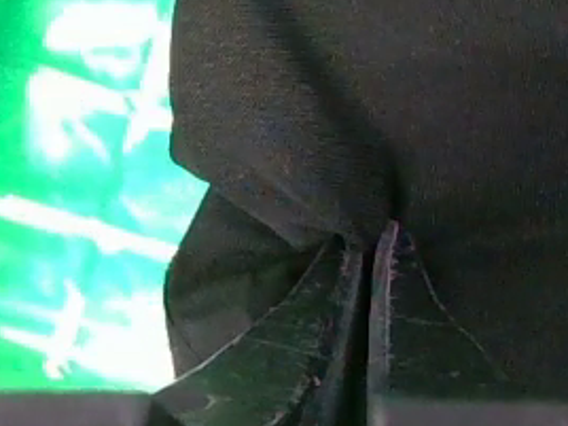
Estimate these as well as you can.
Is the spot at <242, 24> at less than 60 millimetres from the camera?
no
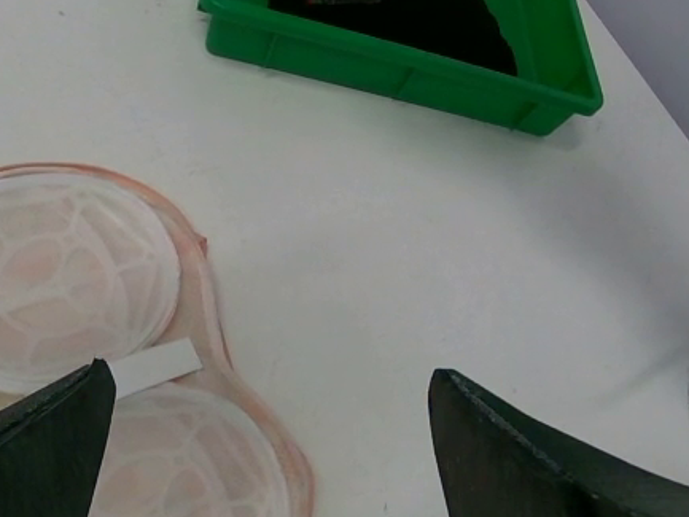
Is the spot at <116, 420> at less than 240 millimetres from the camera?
no
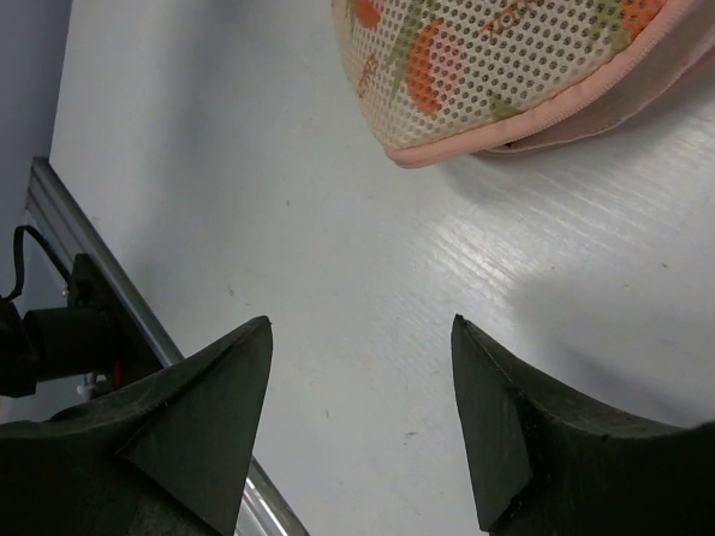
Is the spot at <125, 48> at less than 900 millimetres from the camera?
yes
